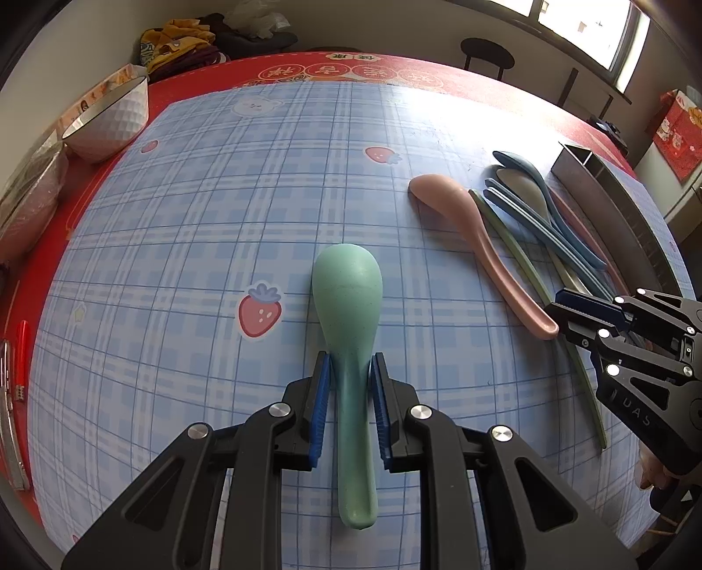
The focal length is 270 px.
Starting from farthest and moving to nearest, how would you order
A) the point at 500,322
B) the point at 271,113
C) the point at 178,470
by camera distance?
the point at 271,113, the point at 500,322, the point at 178,470

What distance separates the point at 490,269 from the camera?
0.153 metres

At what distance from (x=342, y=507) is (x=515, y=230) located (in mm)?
210

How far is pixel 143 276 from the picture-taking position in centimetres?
14.7

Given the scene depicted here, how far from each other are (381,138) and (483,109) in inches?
8.10

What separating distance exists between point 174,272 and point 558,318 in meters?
0.243

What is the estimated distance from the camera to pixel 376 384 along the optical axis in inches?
3.93

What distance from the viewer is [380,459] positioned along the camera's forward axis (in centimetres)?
11.0

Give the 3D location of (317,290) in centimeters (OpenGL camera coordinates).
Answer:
(-1.5, 0.1, -13.2)

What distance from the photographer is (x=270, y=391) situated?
0.123 metres

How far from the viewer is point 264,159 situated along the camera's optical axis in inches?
7.78

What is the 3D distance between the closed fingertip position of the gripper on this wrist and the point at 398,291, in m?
0.048

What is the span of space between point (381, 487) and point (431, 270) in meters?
0.123

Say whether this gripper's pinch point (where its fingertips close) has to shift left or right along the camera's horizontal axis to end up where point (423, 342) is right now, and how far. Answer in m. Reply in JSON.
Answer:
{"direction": "right", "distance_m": 0.040}

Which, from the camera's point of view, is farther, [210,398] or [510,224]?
[510,224]

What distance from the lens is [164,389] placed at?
4.61 inches

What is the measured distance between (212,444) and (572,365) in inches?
7.94

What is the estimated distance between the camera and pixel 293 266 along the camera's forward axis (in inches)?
6.03

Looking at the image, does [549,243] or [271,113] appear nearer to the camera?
[549,243]

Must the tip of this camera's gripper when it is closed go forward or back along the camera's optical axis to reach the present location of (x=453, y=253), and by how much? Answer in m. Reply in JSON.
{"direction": "forward", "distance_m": 0.032}

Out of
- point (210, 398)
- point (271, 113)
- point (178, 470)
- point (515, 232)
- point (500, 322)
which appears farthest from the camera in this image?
point (271, 113)

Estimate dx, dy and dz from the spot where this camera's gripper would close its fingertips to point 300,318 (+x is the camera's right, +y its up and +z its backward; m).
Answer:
(-0.025, 0.021, -0.009)

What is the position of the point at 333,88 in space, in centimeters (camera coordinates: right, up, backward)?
(-1.9, 25.7, -27.0)

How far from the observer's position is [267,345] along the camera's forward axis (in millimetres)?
133

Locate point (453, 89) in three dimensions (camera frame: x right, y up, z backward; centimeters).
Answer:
(15.9, 31.0, -30.5)

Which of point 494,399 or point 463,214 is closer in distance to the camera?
point 494,399

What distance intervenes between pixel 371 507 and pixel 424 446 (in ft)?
0.172
